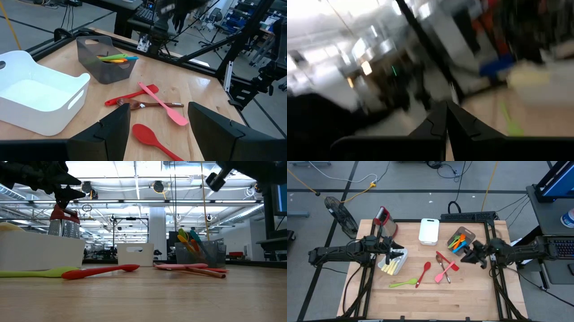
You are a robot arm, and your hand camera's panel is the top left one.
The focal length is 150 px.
Given the gripper's current pointing direction, how far ahead of the fingertips is the red spatula located at [130, 96]? Answer in millimeters.
296 mm

What lateral offset do the fingertips have to make up to be aligned with the red spatula located at [130, 96]? Answer in millimeters.
54 mm left

